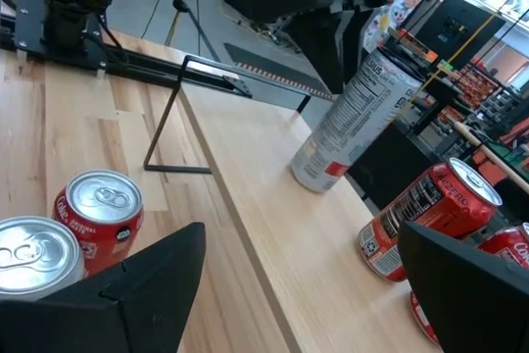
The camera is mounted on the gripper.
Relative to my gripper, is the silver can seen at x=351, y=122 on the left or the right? right
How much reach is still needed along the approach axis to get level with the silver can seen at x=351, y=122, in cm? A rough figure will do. 20
